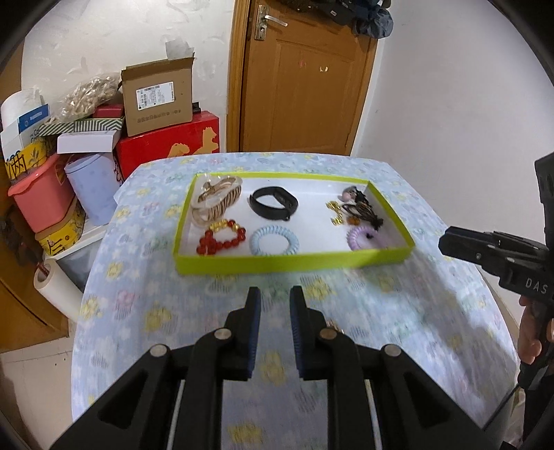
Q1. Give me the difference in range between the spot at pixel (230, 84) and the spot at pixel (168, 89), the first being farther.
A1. about 21.3 centimeters

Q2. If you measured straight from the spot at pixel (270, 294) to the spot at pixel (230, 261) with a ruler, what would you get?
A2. about 5.0 centimeters

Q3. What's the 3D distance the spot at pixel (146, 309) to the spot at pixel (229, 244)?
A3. about 11.3 centimeters

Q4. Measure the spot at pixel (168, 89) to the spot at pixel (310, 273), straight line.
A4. about 71.9 centimeters

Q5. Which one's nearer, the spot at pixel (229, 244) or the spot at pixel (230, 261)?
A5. the spot at pixel (230, 261)

